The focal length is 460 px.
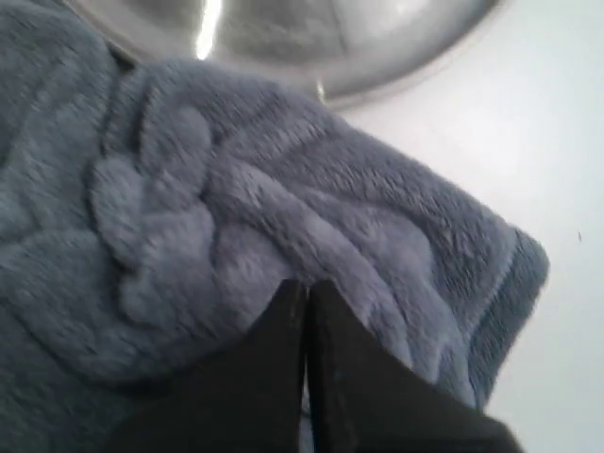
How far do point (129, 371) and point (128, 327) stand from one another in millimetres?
12

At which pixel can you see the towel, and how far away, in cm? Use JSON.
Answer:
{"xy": [235, 217], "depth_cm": 17.1}

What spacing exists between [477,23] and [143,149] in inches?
6.12

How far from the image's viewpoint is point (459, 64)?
22.4cm

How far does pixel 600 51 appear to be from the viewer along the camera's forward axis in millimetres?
228

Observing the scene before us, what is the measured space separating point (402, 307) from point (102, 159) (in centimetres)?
12.6

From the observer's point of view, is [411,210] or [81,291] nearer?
[81,291]

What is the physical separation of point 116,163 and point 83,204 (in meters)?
0.02

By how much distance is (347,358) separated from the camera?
0.257 feet

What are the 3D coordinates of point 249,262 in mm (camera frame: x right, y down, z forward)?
(-18, 20, 165)

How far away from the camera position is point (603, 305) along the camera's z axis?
22.8 centimetres

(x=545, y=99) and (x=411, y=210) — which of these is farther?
(x=545, y=99)

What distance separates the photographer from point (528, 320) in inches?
8.83

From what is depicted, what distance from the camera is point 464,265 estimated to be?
0.20 meters

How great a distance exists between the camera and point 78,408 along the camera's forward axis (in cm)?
13.1

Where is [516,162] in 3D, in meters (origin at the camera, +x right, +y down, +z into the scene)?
(0.103, -0.021, 0.225)

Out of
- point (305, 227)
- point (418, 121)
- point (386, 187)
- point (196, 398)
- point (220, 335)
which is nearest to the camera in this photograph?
point (196, 398)

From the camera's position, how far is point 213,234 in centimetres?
16.6

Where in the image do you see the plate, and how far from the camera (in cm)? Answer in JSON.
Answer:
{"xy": [283, 39], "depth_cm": 21.7}
